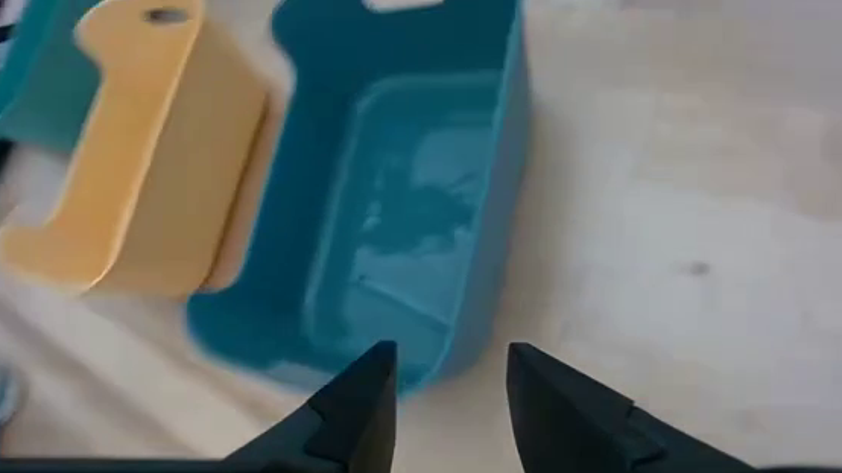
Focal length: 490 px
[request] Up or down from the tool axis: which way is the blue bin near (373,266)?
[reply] down
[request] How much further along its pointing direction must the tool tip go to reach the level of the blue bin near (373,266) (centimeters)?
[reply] 17.7 cm
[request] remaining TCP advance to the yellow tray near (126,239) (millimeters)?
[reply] 180 mm
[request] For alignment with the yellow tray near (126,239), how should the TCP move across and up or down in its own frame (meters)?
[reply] left 0.176 m, down 0.027 m
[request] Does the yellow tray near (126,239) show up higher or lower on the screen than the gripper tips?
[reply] higher
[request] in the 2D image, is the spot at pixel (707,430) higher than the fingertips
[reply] no
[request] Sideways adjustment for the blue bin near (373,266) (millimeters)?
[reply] left 31 mm
